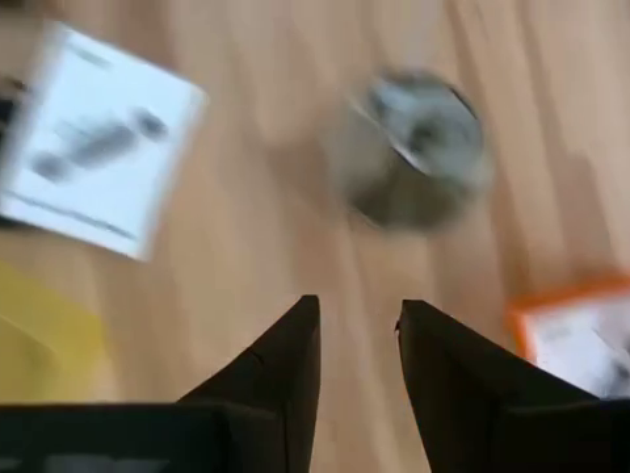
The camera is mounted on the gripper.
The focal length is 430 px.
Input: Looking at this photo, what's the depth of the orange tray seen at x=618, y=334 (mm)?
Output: About 254 millimeters.
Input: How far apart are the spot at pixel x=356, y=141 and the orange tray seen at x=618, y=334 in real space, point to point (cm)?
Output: About 20.1 centimeters.
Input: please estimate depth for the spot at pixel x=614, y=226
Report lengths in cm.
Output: About 27.2 centimeters.
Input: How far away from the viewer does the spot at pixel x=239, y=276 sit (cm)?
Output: About 28.5 centimeters.
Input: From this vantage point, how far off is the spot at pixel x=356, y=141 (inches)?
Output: About 10.9 inches.
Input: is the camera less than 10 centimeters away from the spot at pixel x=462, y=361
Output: Yes.
